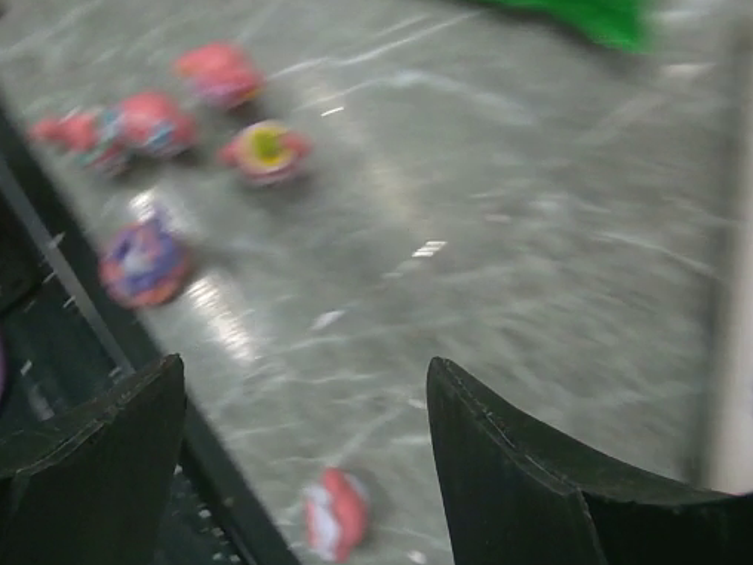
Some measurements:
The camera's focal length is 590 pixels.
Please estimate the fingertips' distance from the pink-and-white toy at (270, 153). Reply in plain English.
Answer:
Distance from the fingertips to the pink-and-white toy at (270, 153): 25.6 centimeters.
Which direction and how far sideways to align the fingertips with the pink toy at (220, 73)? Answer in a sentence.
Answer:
The TCP must translate sideways to align with the pink toy at (220, 73), by 6.7 centimeters to the left.
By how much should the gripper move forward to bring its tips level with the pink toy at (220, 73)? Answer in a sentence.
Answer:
The forward distance from the fingertips along the gripper's axis to the pink toy at (220, 73) is 27.9 centimeters.
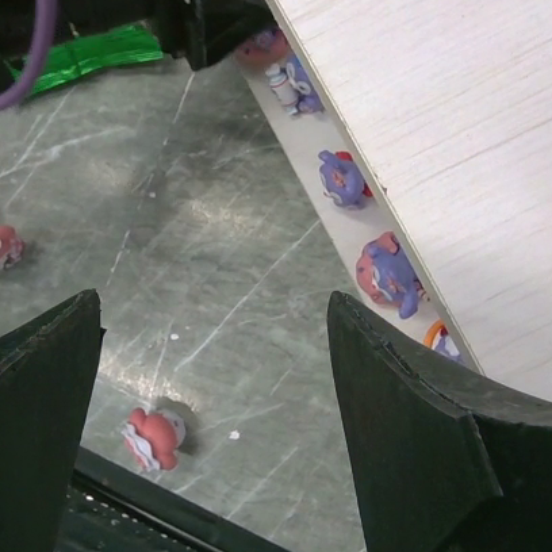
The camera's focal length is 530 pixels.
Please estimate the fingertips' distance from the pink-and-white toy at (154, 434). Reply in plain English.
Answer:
Distance from the fingertips to the pink-and-white toy at (154, 434): 34.3 centimeters.
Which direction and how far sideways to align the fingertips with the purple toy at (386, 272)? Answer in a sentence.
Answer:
The TCP must translate sideways to align with the purple toy at (386, 272), by 11.1 centimeters to the right.
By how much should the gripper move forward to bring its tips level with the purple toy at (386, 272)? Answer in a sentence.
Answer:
The forward distance from the fingertips along the gripper's axis to the purple toy at (386, 272) is 13.9 centimeters.
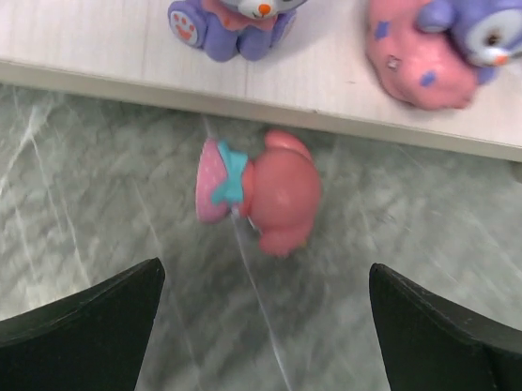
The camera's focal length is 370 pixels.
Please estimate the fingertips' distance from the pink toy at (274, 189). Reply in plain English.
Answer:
Distance from the fingertips to the pink toy at (274, 189): 3.7 centimeters.
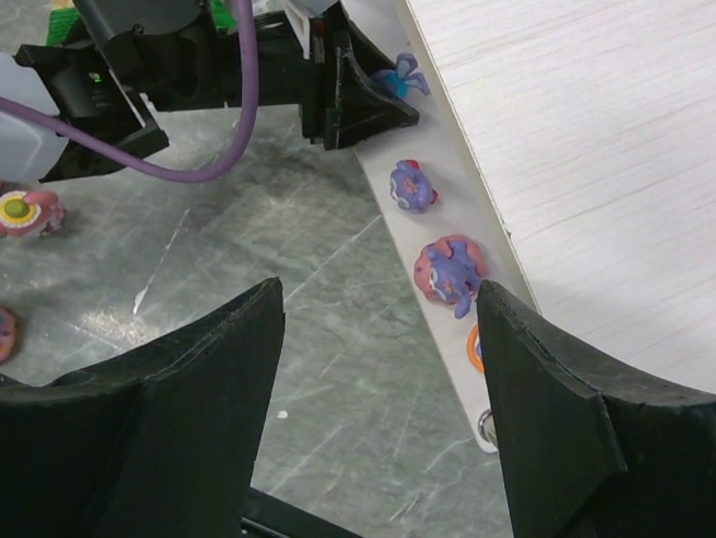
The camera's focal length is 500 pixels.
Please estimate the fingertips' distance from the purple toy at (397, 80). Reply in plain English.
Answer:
Distance from the fingertips to the purple toy at (397, 80): 32.2 centimeters.
